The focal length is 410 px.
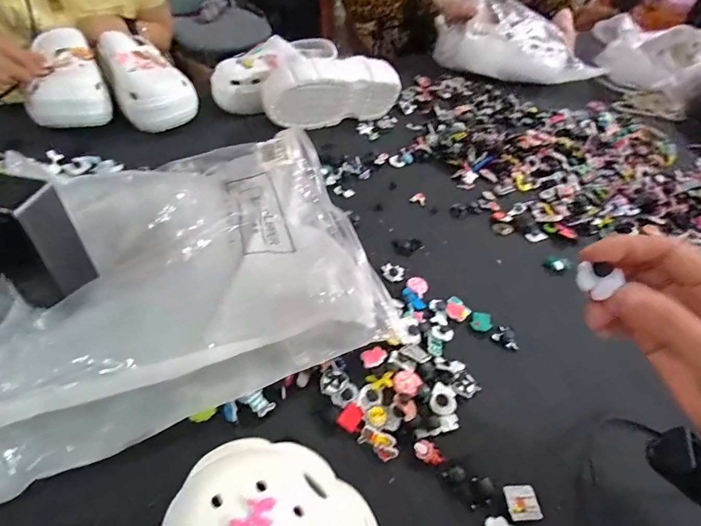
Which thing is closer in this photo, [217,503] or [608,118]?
[217,503]

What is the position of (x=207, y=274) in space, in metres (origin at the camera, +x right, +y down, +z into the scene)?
(-0.138, 0.011, 0.395)

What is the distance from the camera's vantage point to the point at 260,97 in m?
0.68

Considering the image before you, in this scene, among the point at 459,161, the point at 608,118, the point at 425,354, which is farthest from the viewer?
the point at 608,118

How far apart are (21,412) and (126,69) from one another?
1.645 feet

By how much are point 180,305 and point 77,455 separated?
13.4cm

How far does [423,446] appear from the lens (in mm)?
342

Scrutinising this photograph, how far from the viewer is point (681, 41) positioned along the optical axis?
0.92 m

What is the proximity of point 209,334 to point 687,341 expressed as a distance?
0.33 metres

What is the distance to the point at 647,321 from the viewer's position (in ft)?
0.70

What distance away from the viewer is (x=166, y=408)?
0.34m

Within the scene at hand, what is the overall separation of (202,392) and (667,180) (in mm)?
768

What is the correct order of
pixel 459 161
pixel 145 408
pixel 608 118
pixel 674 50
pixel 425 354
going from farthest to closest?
pixel 674 50, pixel 608 118, pixel 459 161, pixel 425 354, pixel 145 408

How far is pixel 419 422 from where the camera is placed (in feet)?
1.16

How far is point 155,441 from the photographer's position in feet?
1.08

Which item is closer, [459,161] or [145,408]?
[145,408]

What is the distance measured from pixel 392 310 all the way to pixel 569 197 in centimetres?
37.1

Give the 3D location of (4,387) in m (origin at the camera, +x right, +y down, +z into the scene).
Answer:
(-0.280, 0.101, 0.332)

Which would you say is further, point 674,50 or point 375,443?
point 674,50

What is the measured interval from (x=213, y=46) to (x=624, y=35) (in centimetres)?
163.1

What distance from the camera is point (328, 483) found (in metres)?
0.28

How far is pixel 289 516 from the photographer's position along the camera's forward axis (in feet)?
0.79

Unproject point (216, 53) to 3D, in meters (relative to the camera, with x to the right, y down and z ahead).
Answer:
(-0.627, -0.979, 1.915)
